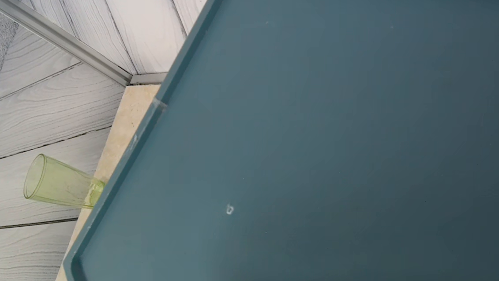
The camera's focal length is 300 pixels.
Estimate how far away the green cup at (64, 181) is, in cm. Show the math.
Actual span ≈ 7.2 cm
Opposite edges: (56, 203), (70, 166)
Span in pixels = √((70 − 56)² + (203 − 166)²) = 40 px
Distance = focal length × actual span ÷ span in pixels = 300 × 7.2 ÷ 40 = 54.0 cm
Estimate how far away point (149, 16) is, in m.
0.480
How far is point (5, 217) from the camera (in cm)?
64.5
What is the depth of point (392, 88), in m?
0.097
